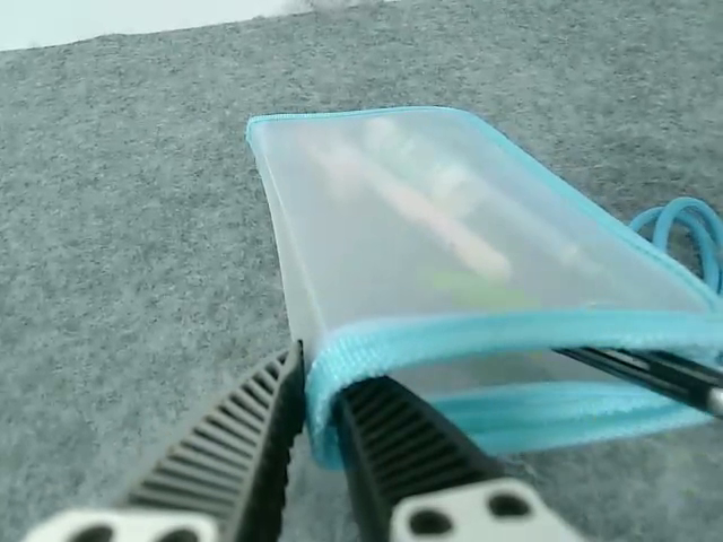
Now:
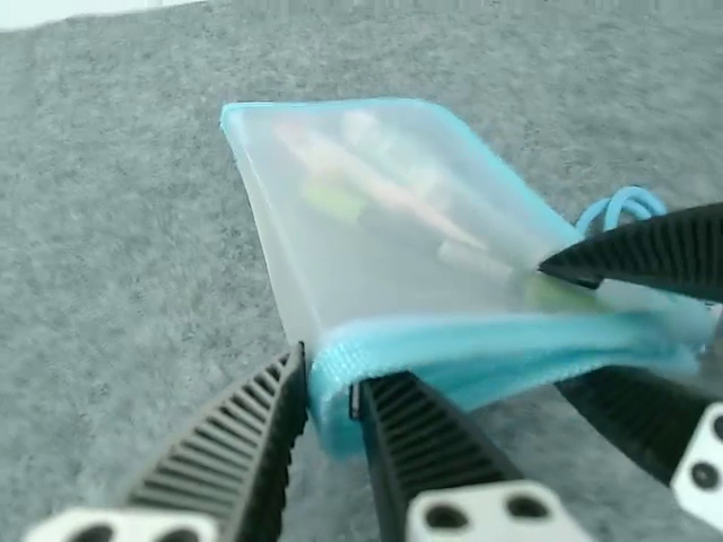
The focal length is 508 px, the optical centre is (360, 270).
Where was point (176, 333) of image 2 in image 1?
[191, 342]
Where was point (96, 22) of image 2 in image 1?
[127, 40]
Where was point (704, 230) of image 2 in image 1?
moved
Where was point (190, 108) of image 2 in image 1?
[214, 122]
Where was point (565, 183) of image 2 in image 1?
[599, 199]
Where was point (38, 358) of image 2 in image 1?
[47, 362]
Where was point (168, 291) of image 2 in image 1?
[184, 299]
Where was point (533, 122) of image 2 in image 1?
[563, 140]
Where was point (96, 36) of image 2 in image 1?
[126, 53]
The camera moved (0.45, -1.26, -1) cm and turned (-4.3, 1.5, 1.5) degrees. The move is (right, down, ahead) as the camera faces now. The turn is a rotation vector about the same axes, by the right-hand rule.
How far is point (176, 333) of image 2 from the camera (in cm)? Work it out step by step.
Match in image 1: (191, 342)
Lens distortion: small
Corrected for the turn = (191, 342) rotated by (4.3, -1.5, -1.5) degrees = (179, 308)
Disparity in y = 308 - 333 = -25 px
Pixels from centre = 308 - 270 = 38 px
Depth = (focal length * move down - pixels from centre * move ahead) / disparity = (508 * (-1.26) - 38 * (-1)) / (-25) = (-640.08 - (-38)) / (-25) = -602.08 / (-25) = 24.1 cm
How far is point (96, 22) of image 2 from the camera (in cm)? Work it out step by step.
Match in image 1: (127, 40)
Lens distortion: small
Corrected for the turn = (127, 40) rotated by (4.3, -1.5, -1.5) degrees = (95, -4)
Disparity in y = -4 - 22 = -26 px
Pixels from centre = -4 - 270 = -274 px
Depth = (focal length * move down - pixels from centre * move ahead) / disparity = (508 * (-1.26) - (-274) * (-1)) / (-26) = (-640.08 - 274) / (-26) = -914.08 / (-26) = 35.2 cm
